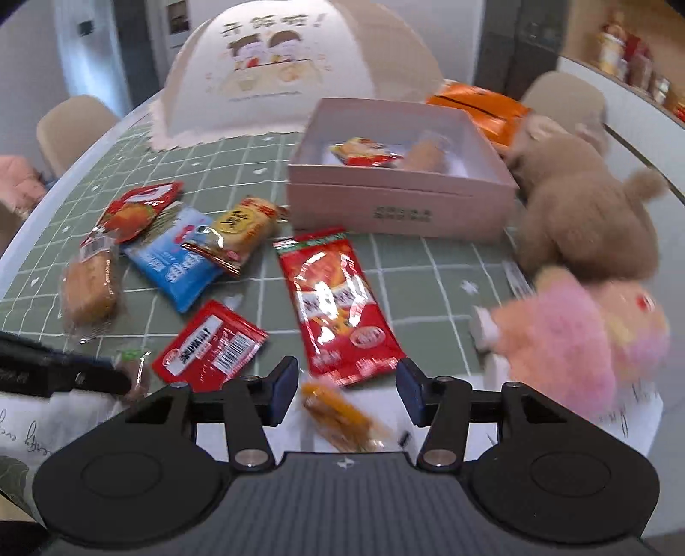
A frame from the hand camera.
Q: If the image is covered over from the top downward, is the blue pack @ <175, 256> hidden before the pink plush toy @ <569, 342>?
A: yes
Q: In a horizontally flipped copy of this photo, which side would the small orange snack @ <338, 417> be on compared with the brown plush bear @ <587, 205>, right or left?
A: right
